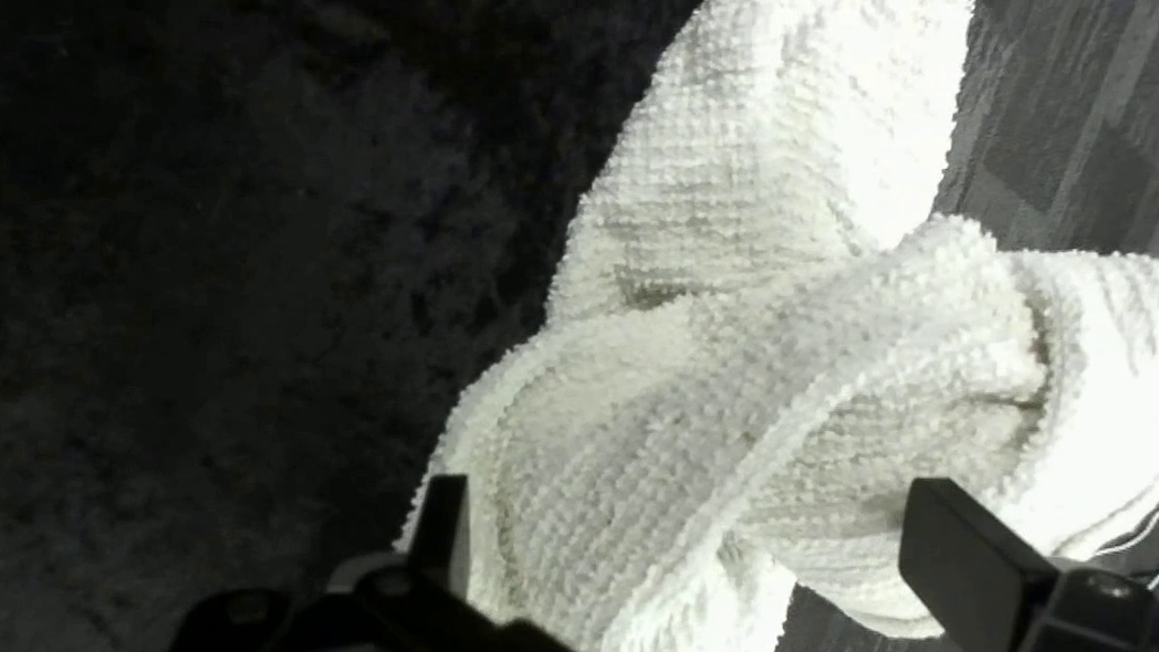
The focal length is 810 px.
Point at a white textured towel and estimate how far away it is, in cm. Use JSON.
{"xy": [688, 400], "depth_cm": 17.3}
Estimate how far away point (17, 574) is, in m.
0.177
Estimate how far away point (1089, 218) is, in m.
1.727
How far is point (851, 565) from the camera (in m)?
0.182
